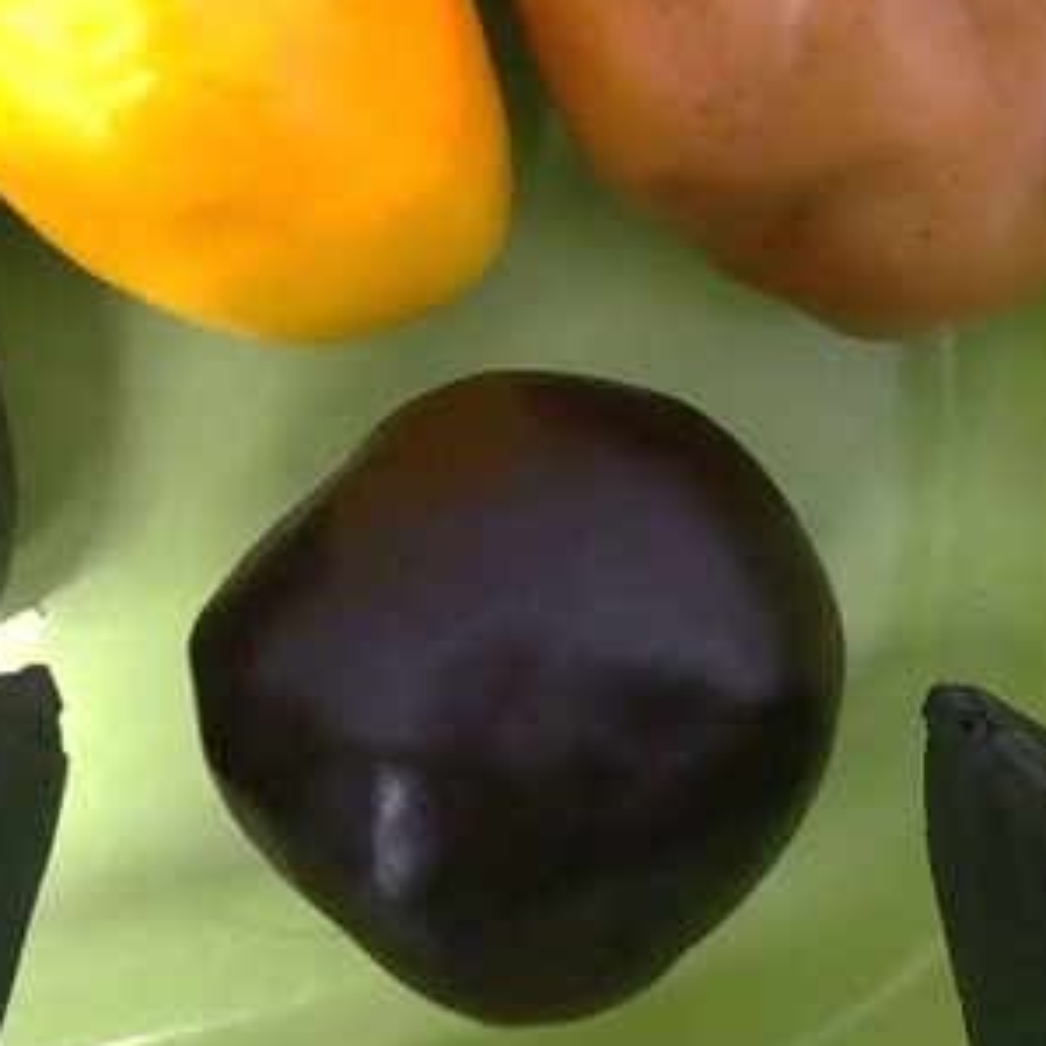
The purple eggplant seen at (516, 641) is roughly 6 cm across.
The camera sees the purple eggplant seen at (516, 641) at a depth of 14 cm.
